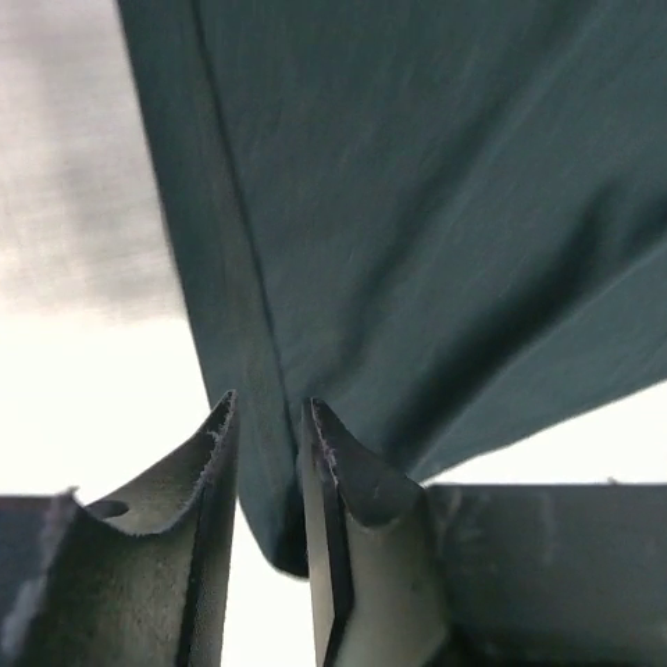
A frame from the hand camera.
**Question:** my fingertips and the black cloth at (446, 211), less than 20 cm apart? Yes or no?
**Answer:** Yes

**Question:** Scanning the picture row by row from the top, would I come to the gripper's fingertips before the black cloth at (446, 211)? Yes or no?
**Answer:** No

